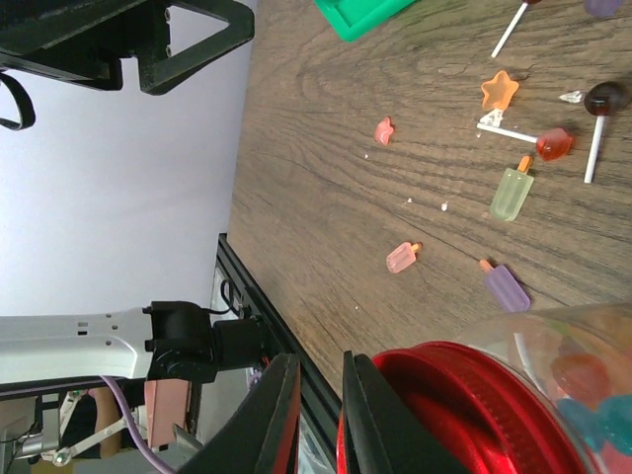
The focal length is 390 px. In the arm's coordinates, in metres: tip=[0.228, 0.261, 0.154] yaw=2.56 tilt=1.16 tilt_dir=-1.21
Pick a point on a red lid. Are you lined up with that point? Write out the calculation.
Red lid: pixel (468, 400)
Where the gripper would land if lowered vertically: (618, 341)
Error right in the image: about 0.036 m (measured parallel to the ground, though from here the point appears left of the landing spot)
Error up in the image: about 0.001 m
Image right, in the arm's axes = (cos(yaw), sin(yaw)) = (cos(2.56), sin(2.56)) = (-0.836, 0.549)
Image up, in the arm's axes = (-sin(yaw), cos(yaw)) = (-0.549, -0.836)
Move = error right * image right + error up * image up = 0.036 * (-0.836, 0.549) + 0.001 * (-0.549, -0.836) = (-0.031, 0.019) m
Goal = tip + move = (0.228, 0.261) + (-0.031, 0.019) = (0.197, 0.280) m
Distance to move = sqrt((-0.031)^2 + 0.019^2) = 0.036 m
Lined up (within 0.02 m)? 0.036 >= 0.02, so no
